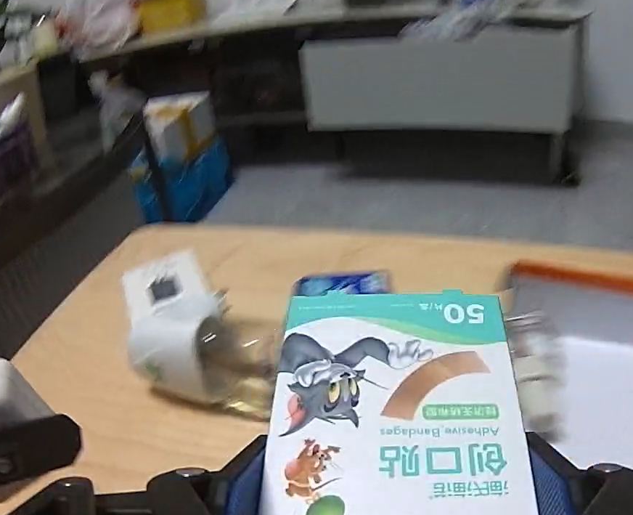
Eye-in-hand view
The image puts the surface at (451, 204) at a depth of 1.26 meters.
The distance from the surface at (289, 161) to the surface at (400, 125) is 0.45 meters.
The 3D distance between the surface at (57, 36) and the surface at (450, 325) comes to 1.80 meters.
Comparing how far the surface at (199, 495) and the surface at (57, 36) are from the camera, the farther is the surface at (57, 36).
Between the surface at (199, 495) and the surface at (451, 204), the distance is 1.23 meters.
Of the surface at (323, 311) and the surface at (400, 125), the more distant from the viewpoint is the surface at (400, 125).
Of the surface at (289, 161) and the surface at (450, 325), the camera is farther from the surface at (289, 161).
